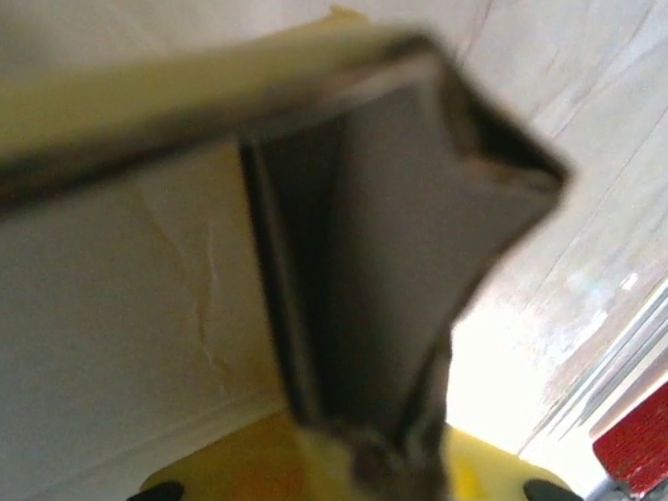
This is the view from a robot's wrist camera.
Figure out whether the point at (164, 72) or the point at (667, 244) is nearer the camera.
the point at (164, 72)
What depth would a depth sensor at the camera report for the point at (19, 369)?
0.07 metres
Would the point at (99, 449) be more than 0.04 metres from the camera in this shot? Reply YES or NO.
YES
